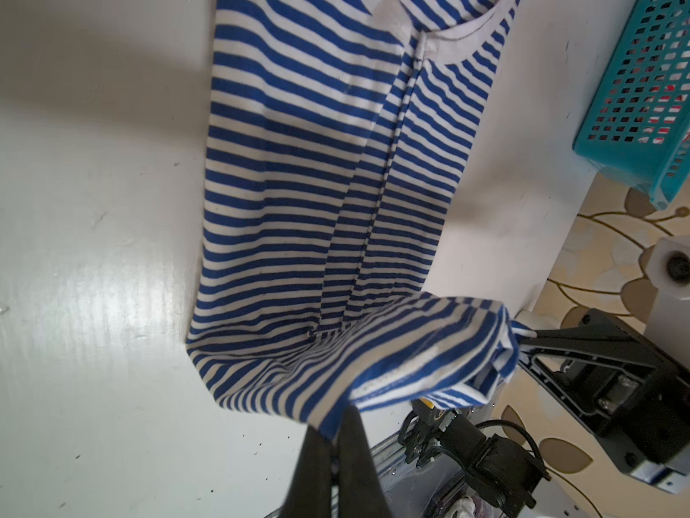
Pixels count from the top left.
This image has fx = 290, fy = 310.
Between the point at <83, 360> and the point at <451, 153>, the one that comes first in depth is the point at <83, 360>.
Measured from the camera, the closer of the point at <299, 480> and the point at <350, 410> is the point at <299, 480>.
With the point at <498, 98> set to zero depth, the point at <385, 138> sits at -70 millimeters.
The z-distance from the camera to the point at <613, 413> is 210 millimeters.
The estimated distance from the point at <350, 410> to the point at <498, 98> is 293 millimeters.
